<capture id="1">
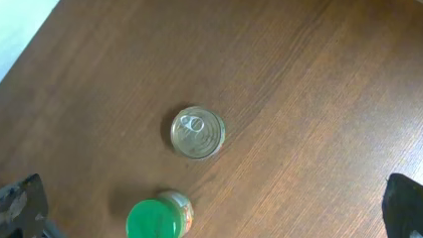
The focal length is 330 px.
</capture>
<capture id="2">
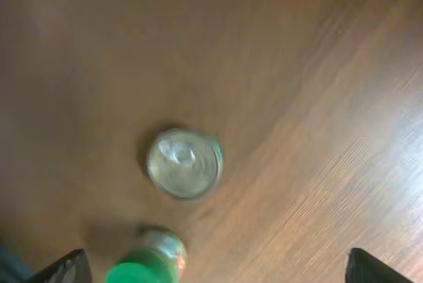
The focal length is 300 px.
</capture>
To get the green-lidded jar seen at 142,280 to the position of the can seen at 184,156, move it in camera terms 3.9 cm to the right, 12.0 cm up and 2.5 cm forward.
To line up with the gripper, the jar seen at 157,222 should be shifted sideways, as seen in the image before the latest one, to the right.
